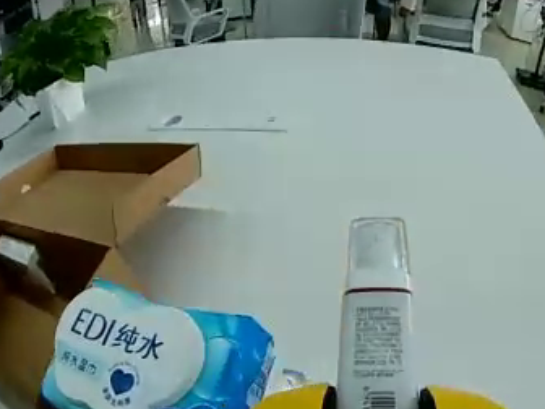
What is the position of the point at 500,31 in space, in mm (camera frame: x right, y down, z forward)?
(3295, -2865, 4004)

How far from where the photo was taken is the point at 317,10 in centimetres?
118.1

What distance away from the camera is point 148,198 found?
312mm

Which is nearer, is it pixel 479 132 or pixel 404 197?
pixel 404 197

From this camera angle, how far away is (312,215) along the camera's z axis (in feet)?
1.30

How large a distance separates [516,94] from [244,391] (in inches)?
31.49

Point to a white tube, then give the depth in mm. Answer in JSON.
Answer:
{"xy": [377, 367], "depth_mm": 94}

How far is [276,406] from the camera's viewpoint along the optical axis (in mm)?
86

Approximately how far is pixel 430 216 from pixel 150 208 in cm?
30.4

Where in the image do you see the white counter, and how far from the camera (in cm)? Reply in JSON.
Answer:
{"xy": [356, 166], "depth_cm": 45.7}

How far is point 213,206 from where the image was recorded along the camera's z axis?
437 millimetres

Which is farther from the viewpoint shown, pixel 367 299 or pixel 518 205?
pixel 518 205

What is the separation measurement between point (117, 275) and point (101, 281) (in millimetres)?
53

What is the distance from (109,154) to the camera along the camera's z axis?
1.461ft

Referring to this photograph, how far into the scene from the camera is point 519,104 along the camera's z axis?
572 millimetres

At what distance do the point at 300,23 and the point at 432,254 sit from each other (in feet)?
3.92

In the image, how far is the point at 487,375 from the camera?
0.22m

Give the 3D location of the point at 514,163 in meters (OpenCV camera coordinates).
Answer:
(0.359, -0.072, 0.423)

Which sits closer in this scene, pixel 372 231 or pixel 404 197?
pixel 372 231
